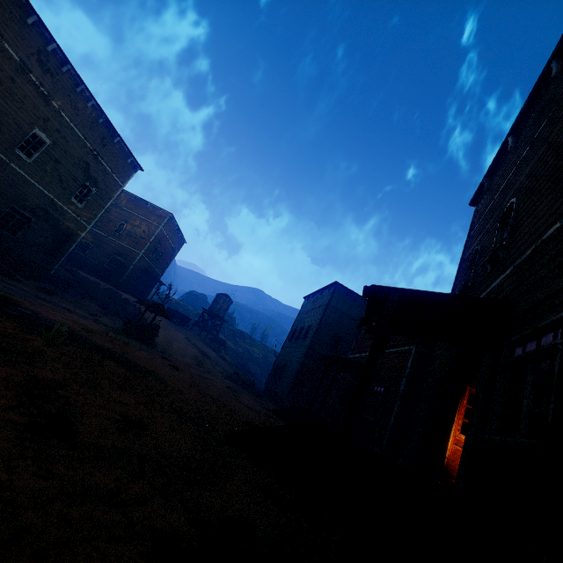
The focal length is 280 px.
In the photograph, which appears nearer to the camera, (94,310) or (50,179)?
(50,179)

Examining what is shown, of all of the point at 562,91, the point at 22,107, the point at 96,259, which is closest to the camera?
the point at 562,91

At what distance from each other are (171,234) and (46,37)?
2425 cm

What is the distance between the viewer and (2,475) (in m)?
1.75

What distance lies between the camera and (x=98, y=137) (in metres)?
18.5

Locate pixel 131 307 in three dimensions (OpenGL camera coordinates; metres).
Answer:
(-13.27, -2.30, -24.91)

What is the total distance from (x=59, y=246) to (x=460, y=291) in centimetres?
2298

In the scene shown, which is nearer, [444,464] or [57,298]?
[444,464]

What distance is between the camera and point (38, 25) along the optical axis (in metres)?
13.7

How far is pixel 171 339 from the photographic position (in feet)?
78.0

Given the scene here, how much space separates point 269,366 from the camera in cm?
4931

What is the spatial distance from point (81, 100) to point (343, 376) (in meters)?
23.0

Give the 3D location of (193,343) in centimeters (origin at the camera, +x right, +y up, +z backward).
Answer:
(-916, -643, -2917)

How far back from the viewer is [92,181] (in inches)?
760

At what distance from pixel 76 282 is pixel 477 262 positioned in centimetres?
2876

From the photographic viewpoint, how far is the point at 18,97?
1403 centimetres

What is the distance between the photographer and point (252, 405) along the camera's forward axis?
489 inches

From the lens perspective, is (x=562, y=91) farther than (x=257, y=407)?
No

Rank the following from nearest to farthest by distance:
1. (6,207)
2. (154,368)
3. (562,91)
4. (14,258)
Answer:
(562,91) → (154,368) → (6,207) → (14,258)

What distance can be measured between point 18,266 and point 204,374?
1339 cm

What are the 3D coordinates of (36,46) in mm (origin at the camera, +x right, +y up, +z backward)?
(-12096, 11618, -13898)

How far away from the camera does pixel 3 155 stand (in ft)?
47.2

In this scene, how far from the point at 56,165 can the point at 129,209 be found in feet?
60.1
